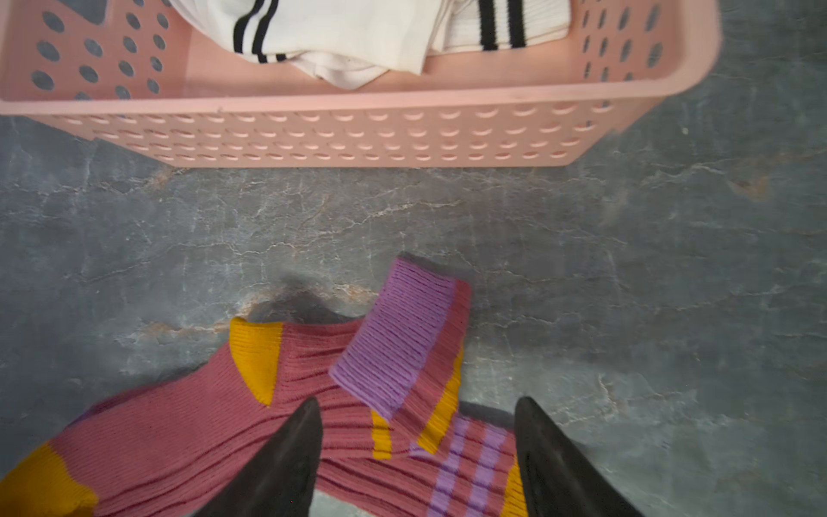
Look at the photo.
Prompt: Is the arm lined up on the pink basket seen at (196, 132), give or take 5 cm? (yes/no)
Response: No.

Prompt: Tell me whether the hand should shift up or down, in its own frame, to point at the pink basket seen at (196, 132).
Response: Up.

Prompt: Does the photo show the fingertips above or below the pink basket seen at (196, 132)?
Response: Below.

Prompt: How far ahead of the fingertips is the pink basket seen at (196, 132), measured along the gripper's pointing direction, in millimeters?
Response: Approx. 88 mm.

